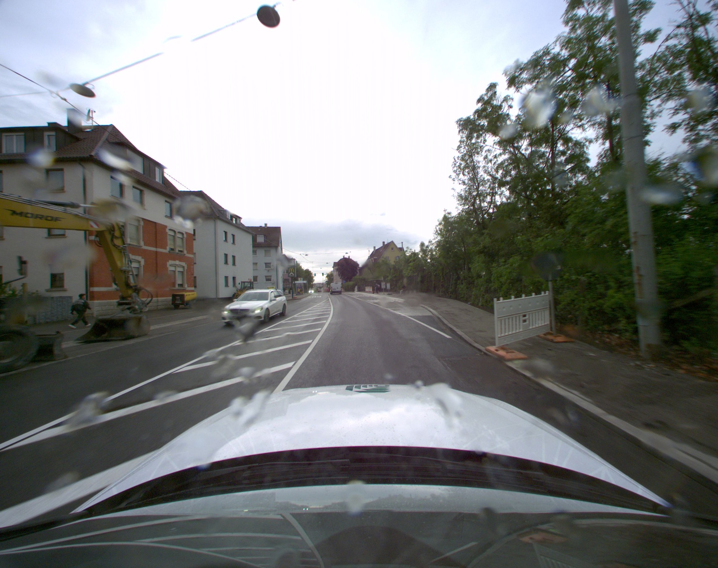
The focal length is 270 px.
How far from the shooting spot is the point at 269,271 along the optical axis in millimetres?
54121

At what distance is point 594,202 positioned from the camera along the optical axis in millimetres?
6841

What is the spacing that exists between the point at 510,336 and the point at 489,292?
8.33 metres

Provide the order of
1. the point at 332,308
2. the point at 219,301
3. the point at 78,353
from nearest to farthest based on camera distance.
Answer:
the point at 78,353, the point at 332,308, the point at 219,301

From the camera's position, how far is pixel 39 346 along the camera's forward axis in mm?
6092

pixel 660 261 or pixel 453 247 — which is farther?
pixel 453 247

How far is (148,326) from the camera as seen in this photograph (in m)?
9.84

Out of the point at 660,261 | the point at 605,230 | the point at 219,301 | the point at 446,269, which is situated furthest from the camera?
the point at 219,301

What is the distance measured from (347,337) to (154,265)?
21.8 meters

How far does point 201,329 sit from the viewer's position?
34.7 ft

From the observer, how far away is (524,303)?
607 cm

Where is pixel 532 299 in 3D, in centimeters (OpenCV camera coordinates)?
(393, 39, 626)

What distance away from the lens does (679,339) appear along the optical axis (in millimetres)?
4242

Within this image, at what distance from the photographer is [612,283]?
5992 mm

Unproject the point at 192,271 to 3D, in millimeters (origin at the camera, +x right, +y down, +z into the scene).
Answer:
(-16943, -1033, 26573)

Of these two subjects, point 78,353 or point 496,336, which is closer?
point 496,336

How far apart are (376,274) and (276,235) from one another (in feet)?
77.9

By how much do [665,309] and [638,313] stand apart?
612mm

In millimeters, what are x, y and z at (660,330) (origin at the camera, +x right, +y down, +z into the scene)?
(5611, 900, 5090)

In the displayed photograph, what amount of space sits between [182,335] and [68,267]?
1456 cm

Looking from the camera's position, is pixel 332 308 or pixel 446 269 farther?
pixel 446 269

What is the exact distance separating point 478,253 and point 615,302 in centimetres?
808

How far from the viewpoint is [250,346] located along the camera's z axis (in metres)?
7.13
